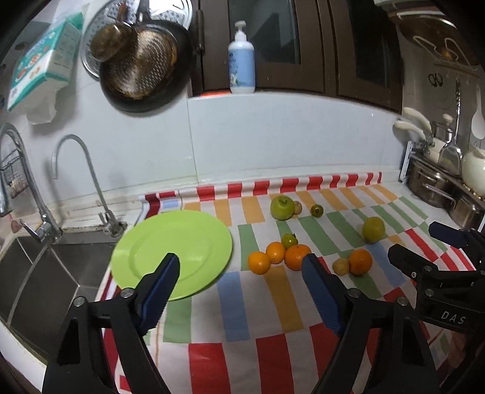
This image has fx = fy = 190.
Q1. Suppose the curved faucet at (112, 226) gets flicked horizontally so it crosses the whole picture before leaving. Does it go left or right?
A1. right

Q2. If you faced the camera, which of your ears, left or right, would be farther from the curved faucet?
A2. left

